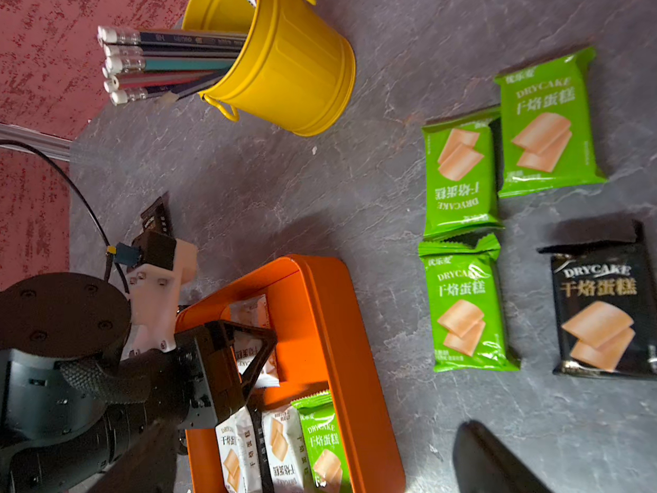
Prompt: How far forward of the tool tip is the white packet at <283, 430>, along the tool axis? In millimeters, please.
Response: about 146mm

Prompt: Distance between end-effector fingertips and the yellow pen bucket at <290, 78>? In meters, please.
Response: about 0.240m

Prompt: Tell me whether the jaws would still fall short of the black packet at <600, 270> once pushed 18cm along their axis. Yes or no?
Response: no

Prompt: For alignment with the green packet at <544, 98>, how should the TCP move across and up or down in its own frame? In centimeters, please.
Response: 13.6cm right, then 6.5cm up

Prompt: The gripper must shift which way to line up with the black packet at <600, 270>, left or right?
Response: right

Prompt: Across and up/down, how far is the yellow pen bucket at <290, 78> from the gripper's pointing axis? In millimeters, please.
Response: 17mm left, then 71mm up

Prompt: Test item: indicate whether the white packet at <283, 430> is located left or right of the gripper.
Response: left

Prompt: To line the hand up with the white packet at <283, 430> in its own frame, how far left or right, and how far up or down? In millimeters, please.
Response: 25mm left, then 187mm down

